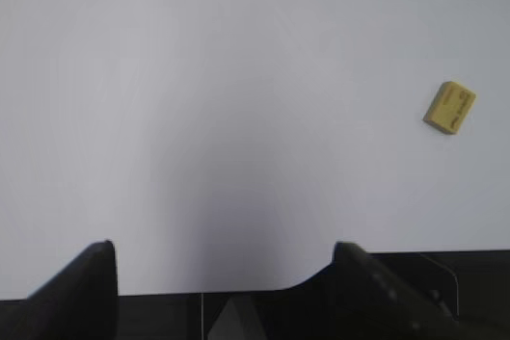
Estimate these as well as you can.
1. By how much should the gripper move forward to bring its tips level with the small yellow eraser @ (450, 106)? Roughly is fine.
22 cm.
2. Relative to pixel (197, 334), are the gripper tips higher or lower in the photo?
Higher.
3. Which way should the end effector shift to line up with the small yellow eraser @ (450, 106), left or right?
Right.
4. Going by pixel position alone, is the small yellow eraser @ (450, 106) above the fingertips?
Yes.
